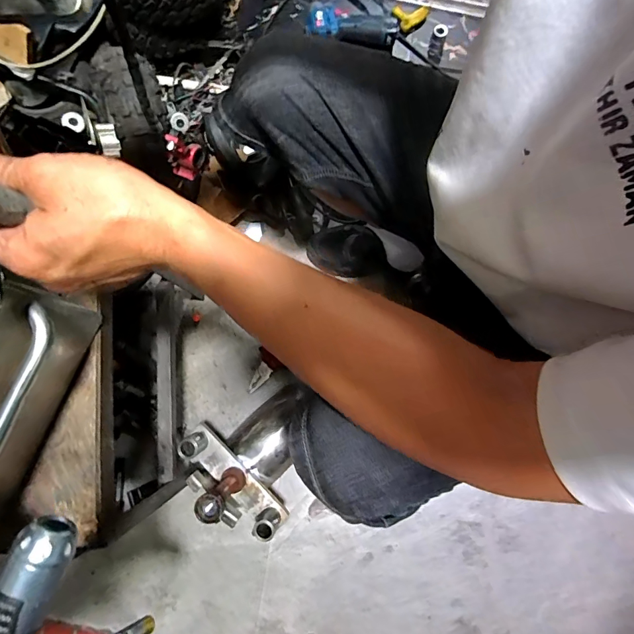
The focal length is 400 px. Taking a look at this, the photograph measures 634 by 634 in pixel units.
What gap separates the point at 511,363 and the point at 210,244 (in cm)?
20.7

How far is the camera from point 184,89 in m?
0.908

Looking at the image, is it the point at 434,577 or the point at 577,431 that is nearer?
the point at 577,431

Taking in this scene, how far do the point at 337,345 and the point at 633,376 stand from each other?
0.495 ft

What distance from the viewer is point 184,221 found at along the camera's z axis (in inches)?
9.51

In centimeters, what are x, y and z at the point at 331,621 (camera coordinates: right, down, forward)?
(2.7, 55.1, 72.2)

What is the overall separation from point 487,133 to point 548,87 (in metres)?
0.052

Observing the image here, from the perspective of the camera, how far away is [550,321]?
13.63 inches

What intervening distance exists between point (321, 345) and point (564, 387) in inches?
5.31

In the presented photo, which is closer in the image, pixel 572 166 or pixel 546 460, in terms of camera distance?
pixel 546 460

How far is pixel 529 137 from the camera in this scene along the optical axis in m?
0.292

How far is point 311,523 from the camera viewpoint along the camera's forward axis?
2.462 ft

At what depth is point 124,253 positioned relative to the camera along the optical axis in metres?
0.246

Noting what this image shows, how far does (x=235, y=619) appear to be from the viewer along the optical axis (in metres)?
0.728

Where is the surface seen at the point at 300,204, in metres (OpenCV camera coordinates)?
(-0.036, -0.236, 0.840)

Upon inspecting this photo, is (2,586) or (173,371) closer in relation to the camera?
(2,586)

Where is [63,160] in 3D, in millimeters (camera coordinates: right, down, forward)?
(-144, -89, 227)

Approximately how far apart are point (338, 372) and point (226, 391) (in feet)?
2.021

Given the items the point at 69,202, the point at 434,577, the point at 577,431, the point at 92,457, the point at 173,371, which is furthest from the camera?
the point at 434,577

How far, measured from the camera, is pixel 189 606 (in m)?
0.734

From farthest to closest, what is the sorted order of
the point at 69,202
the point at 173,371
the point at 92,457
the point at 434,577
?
the point at 434,577 → the point at 173,371 → the point at 92,457 → the point at 69,202

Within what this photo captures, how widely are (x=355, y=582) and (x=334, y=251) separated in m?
0.630

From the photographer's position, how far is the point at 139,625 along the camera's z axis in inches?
16.92
